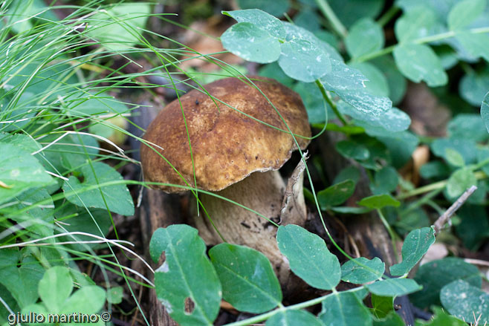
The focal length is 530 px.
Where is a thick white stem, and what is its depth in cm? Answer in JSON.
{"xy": [248, 221], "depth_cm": 27.8}
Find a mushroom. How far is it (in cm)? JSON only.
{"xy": [232, 157], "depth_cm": 24.0}
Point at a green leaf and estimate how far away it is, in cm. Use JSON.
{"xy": [246, 278], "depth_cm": 21.4}
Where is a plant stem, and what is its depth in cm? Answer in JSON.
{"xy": [389, 232], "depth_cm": 30.1}
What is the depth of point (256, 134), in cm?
24.4
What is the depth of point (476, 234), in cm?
35.3
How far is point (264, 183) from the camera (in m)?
0.284
